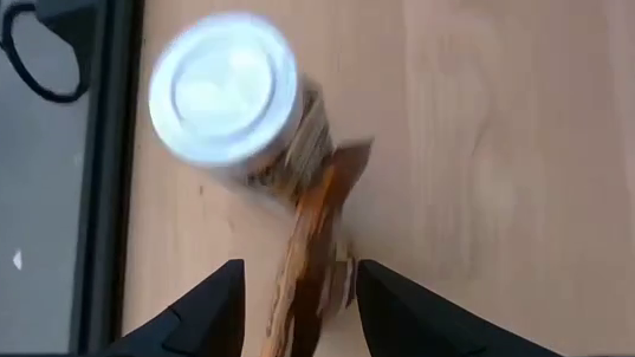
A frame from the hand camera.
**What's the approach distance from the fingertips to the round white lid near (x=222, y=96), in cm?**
1.2cm

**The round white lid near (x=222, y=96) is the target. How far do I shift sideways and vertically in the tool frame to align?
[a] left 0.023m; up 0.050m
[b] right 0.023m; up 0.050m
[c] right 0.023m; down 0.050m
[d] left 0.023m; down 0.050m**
a

